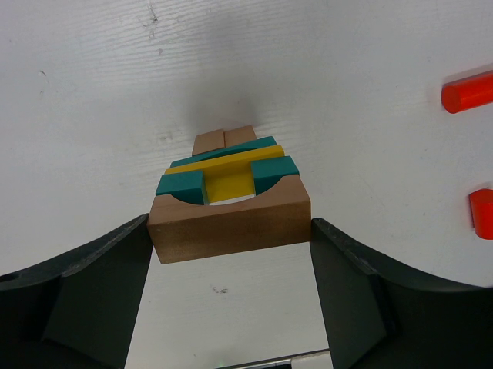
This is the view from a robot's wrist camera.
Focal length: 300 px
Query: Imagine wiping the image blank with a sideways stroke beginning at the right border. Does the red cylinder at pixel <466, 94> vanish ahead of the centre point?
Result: Yes.
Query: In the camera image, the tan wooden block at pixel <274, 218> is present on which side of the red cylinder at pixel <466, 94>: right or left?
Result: Left.
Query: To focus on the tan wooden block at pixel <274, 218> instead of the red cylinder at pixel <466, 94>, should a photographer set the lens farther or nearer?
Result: Nearer.
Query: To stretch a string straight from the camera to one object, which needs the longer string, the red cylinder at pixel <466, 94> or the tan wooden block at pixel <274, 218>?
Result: The red cylinder.
